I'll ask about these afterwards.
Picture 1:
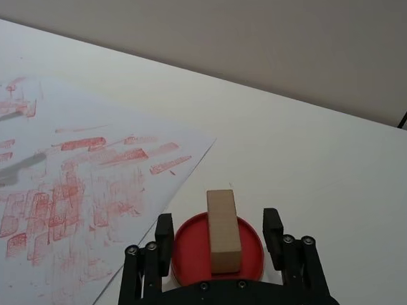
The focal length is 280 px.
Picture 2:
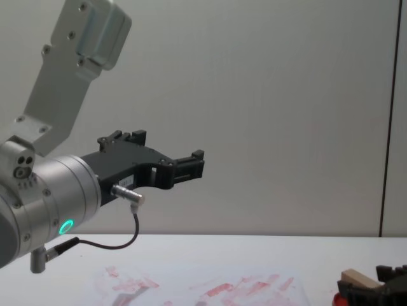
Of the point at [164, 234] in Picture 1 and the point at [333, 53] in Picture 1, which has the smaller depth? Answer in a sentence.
It's the point at [164, 234] in Picture 1.
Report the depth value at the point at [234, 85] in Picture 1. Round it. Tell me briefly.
Maybe 0.36 m.
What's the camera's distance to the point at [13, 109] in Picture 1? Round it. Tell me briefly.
0.31 m from the camera.
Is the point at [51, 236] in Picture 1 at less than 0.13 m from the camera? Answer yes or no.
No.
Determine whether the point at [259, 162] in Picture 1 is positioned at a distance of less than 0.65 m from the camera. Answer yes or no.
Yes.
